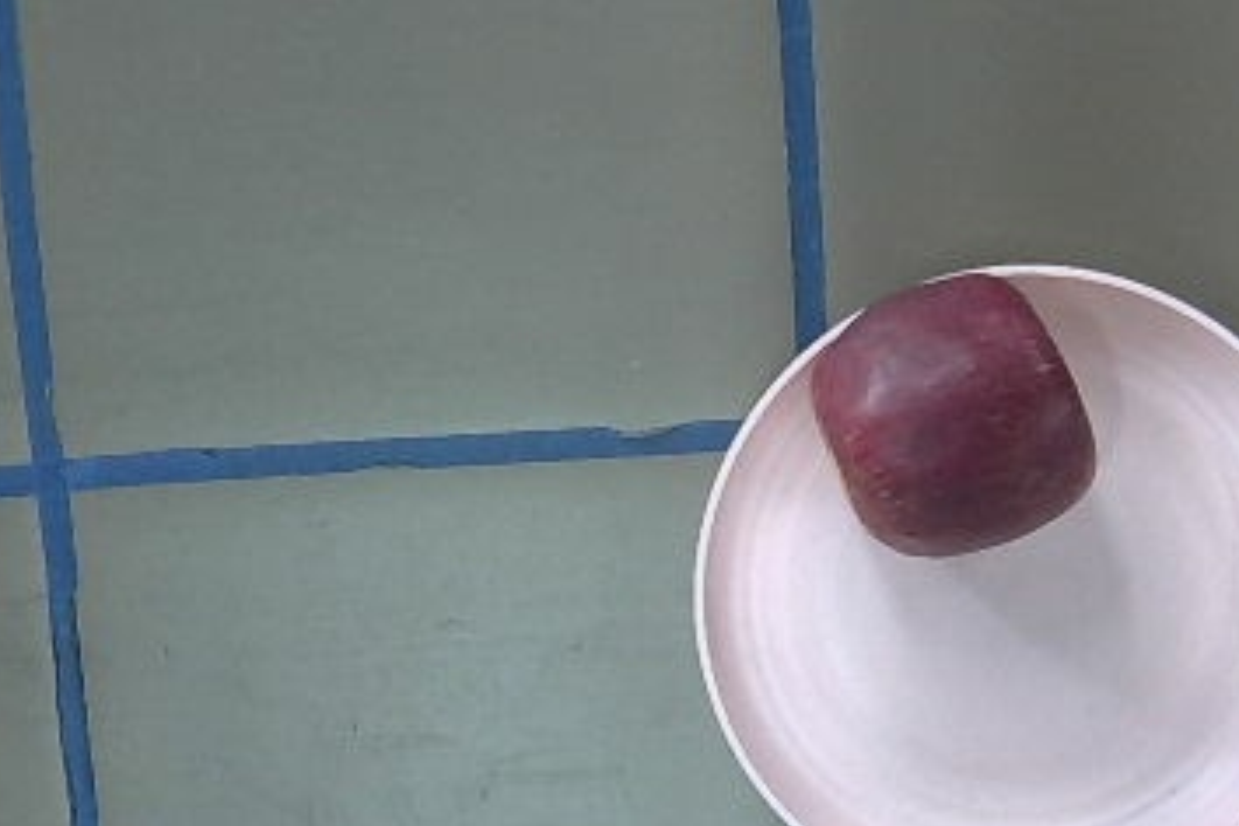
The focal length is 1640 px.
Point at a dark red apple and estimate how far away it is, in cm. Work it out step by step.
Location: (950, 411)
Opposite edges: (900, 292), (1005, 540)
Size in pixels = √((1005 - 900)² + (540 - 292)²) = 269 px
True size ≈ 7.4 cm
Depth = focal length · true size / size in pixels = 1640 · 7.4 / 269 = 45.1 cm
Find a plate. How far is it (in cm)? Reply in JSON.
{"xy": [1030, 729], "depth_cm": 51.4}
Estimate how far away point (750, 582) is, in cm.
50.0
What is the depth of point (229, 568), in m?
0.513
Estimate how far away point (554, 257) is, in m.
0.503
